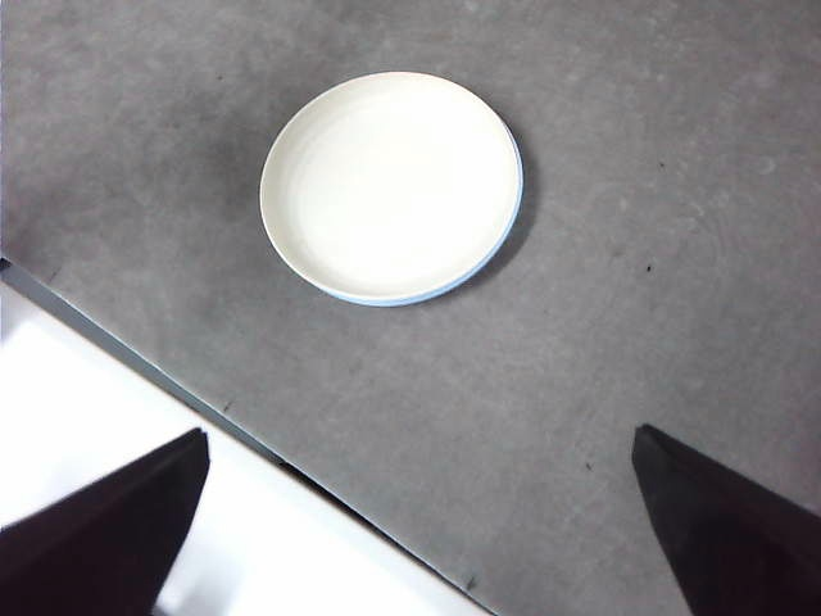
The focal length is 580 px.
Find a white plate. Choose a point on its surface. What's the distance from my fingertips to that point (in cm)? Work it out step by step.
Where the fingertips would meet: pixel (425, 444), depth ~ 12.3 cm
White plate: pixel (391, 182), depth ~ 47.4 cm
Forward = object depth - fingertip depth = 47.4 - 12.3 = 35.1 cm
Right of the fingertips ~ -2.5 cm
Down from the fingertips ~ -13.1 cm
Straight-line distance = sqrt(forward**2 + right**2 + down**2) = sqrt(35.1**2 + (-2.5)**2 + (-13.1)**2) = 37.5 cm
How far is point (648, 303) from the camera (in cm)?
40.8
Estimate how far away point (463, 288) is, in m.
0.439
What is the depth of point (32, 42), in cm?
62.6
